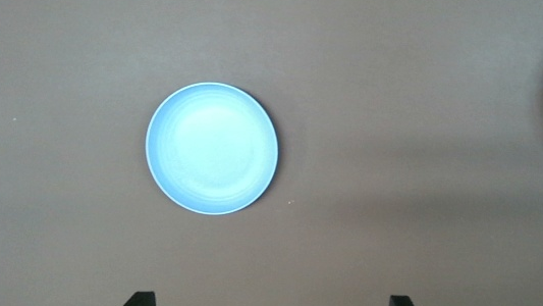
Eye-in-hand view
From the viewpoint of this photo, the blue plate at <211, 148> is 60.5 cm away.
Width-wise, the blue plate at <211, 148> comes in at 19.8 cm.
